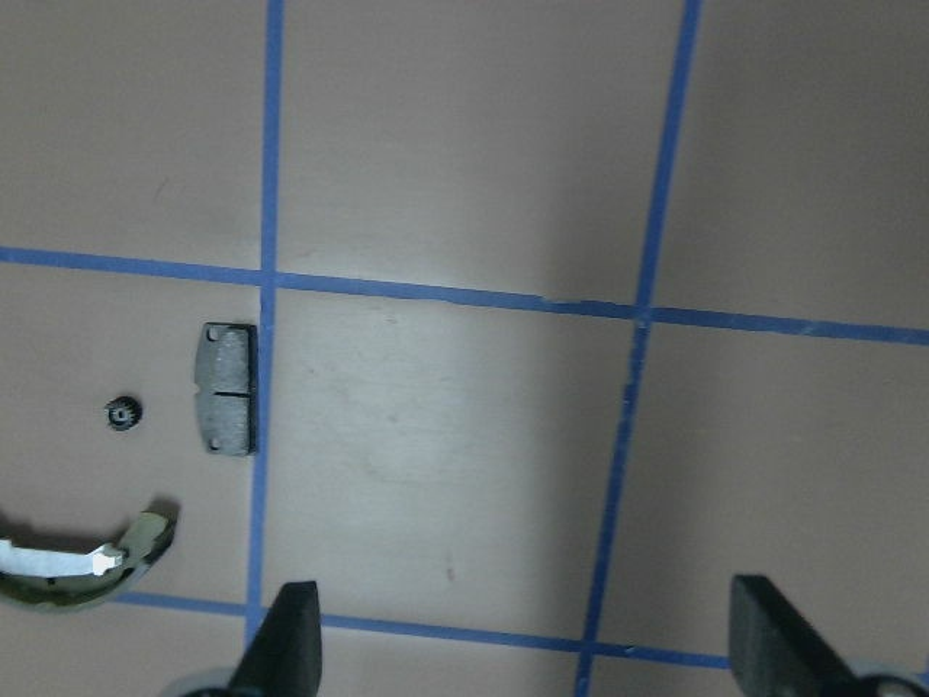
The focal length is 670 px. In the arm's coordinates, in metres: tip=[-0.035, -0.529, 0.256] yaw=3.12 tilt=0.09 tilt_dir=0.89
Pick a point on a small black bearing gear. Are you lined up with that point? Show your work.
Small black bearing gear: at (124, 413)
Going straight down, the gripper lands at: (513, 360)
Offset right in the image: about -0.258 m
Offset up in the image: about -0.030 m
Image right, in the arm's axes = (cos(yaw), sin(yaw)) = (cos(3.12), sin(3.12)) = (-1.000, 0.022)
Image up, in the arm's axes = (-sin(yaw), cos(yaw)) = (-0.022, -1.000)
Move = offset right * image right + offset up * image up = -0.258 * (-1.000, 0.022) + (-0.030) * (-0.022, -1.000) = (0.259, 0.024) m
Goal = tip + move = (-0.035, -0.529) + (0.259, 0.024) = (0.224, -0.505) m
Distance to move = sqrt(0.259^2 + 0.024^2) = 0.260 m
Lined up (within 0.02 m)? 0.260 >= 0.02, so no
